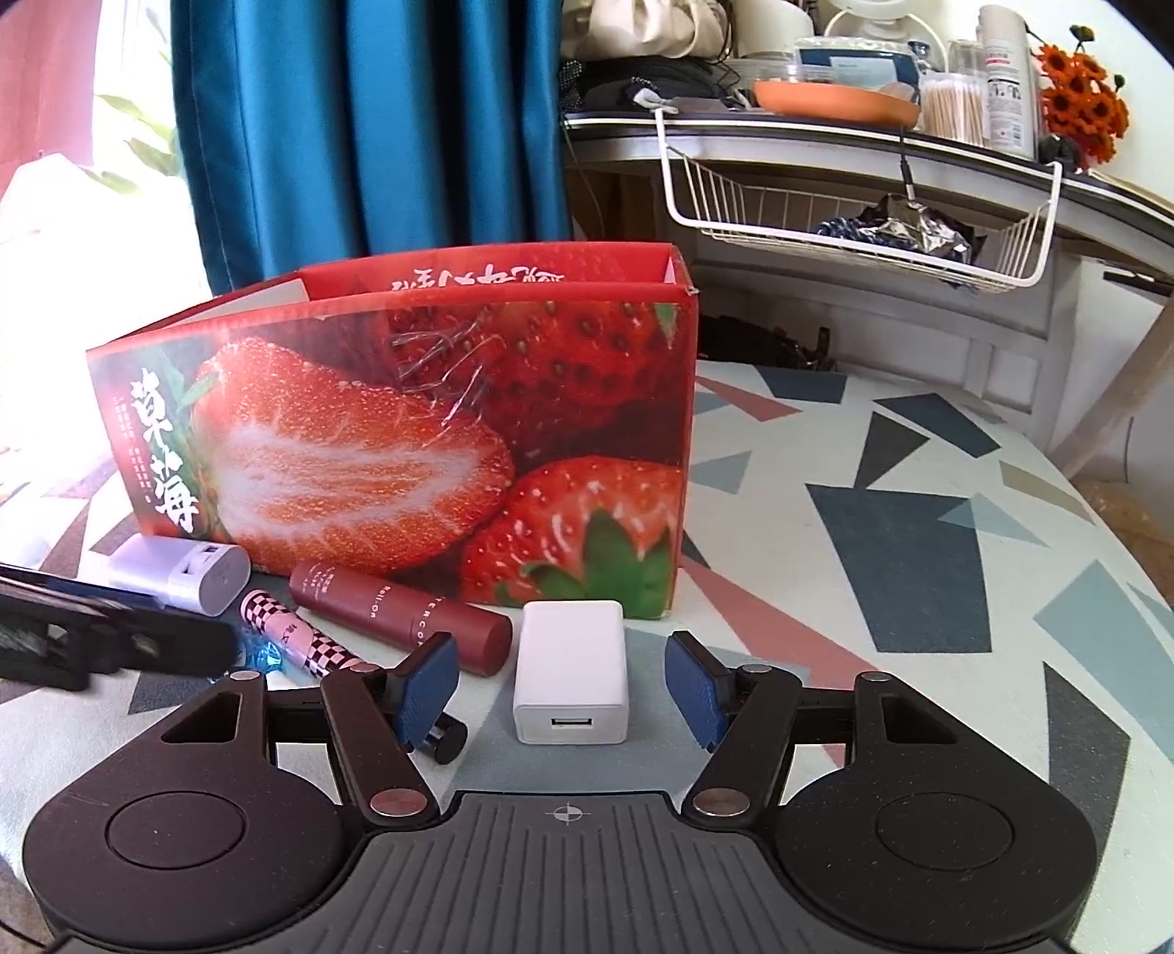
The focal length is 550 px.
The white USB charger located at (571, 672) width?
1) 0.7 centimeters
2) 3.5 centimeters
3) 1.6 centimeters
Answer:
2)
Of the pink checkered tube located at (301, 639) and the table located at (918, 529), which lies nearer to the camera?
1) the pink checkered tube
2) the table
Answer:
1)
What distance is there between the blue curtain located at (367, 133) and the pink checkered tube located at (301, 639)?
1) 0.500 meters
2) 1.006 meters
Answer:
1)
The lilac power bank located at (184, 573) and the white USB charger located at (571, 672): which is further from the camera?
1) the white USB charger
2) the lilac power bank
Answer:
2)
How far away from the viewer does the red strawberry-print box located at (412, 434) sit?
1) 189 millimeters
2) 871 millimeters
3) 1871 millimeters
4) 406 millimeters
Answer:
1)
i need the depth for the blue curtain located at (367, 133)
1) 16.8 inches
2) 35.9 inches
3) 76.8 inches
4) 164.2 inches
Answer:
1)
